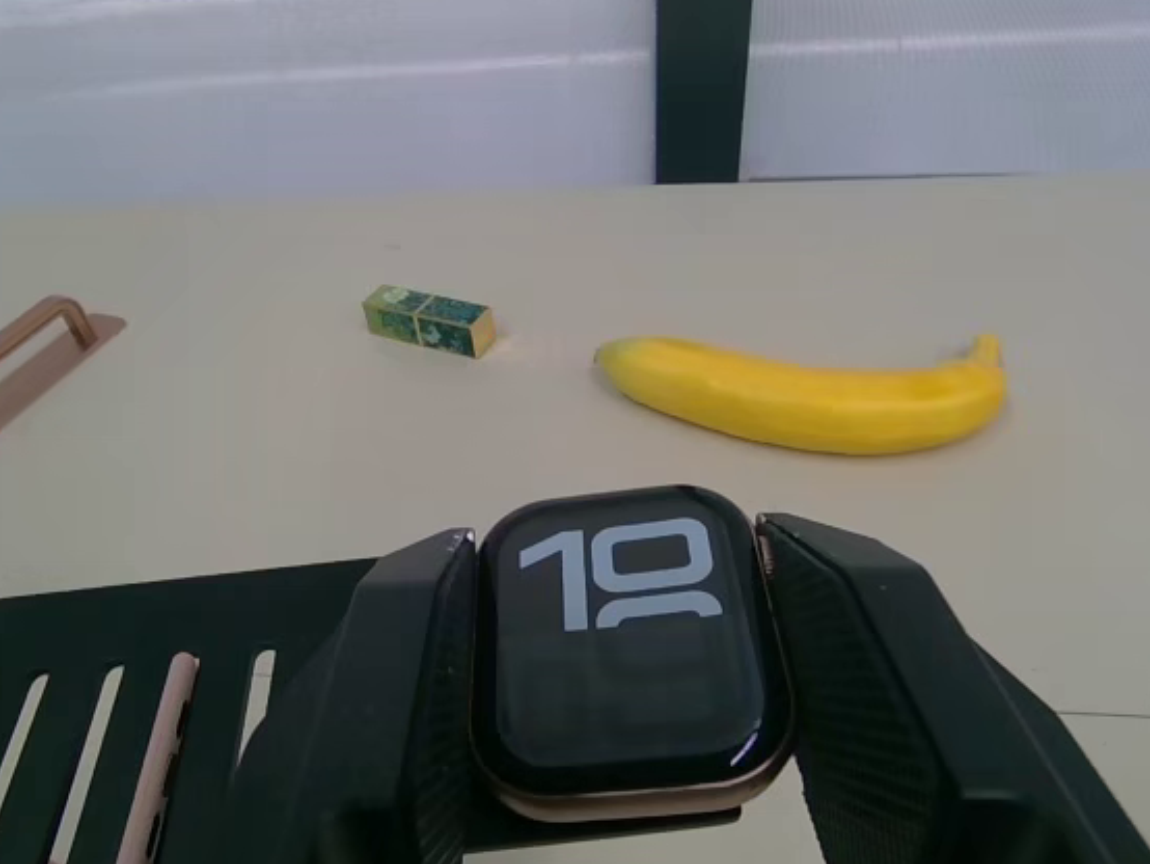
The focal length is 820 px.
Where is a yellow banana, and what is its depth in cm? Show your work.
Location: (802, 393)
Opposite edges: (628, 397), (1005, 395)
Size in pixels = √((1005 − 628)² + (397 − 395)²) = 377 px
Physical size ≈ 16.1 cm
Distance = focal length × physical size ÷ size in pixels = 820 × 16.1 ÷ 377 = 35.0 cm
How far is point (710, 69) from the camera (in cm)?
61.0
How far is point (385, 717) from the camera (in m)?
0.06
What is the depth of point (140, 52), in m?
0.66
